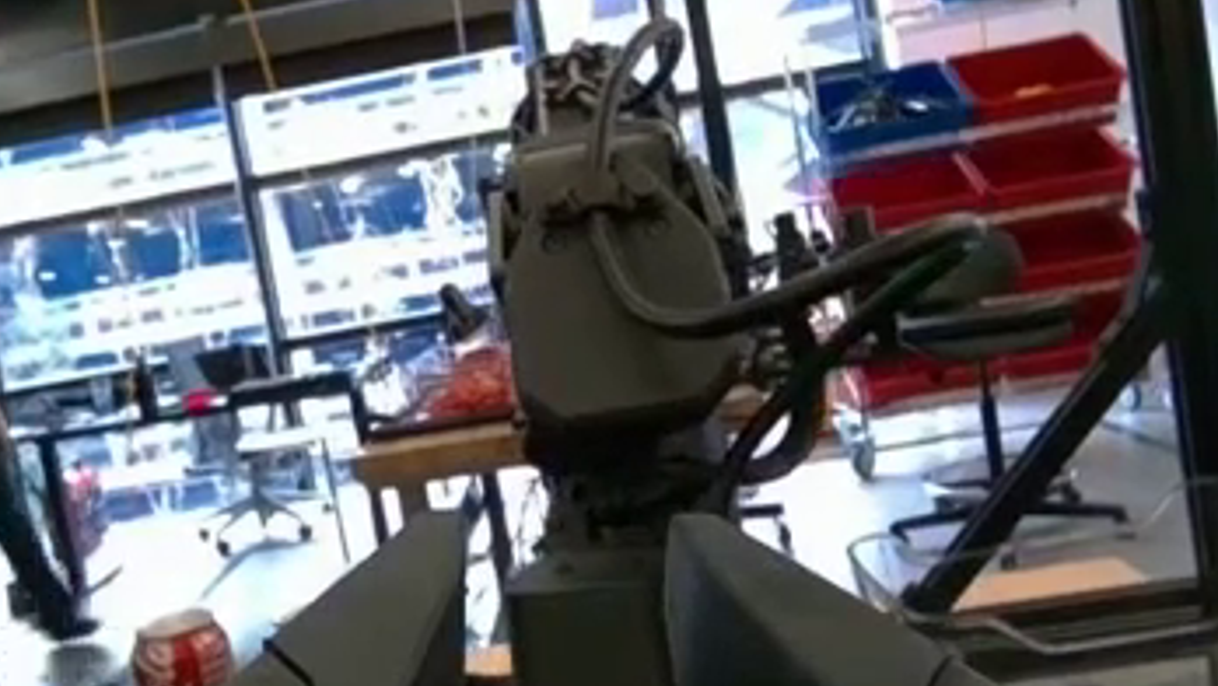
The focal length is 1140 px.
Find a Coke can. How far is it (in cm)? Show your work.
Pixel: (180, 663)
Edges: (138, 685), (221, 633)
Apparent size = sqrt((221 - 138)**2 + (685 - 633)**2) = 98 px
Actual size ~ 6.4 cm
Distance from the camera = focal length * actual size / apparent size = 1140 * 6.4 / 98 = 74.4 cm
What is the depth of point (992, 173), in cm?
358.3
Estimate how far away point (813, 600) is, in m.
0.083
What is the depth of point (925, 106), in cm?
358.9
